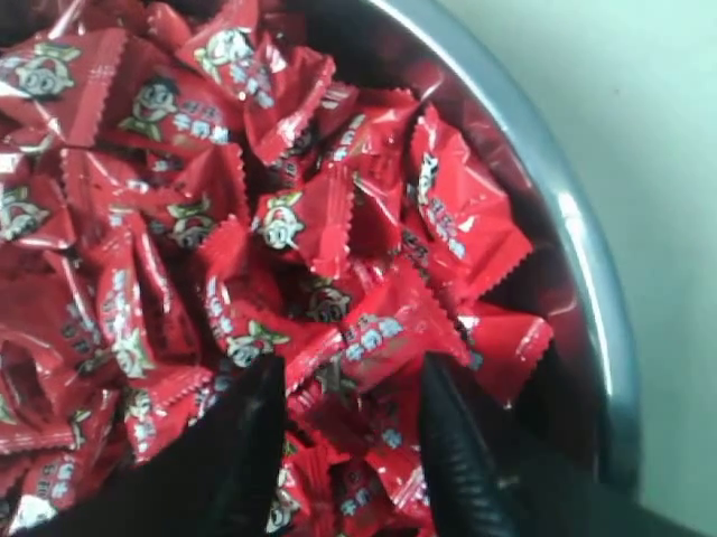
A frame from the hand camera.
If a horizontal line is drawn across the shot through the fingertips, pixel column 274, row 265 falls above it.
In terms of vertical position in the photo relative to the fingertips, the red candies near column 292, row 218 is further up.
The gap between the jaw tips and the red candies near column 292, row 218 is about 42 millimeters.
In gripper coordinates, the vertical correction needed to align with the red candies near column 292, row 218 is 33 millimeters up.
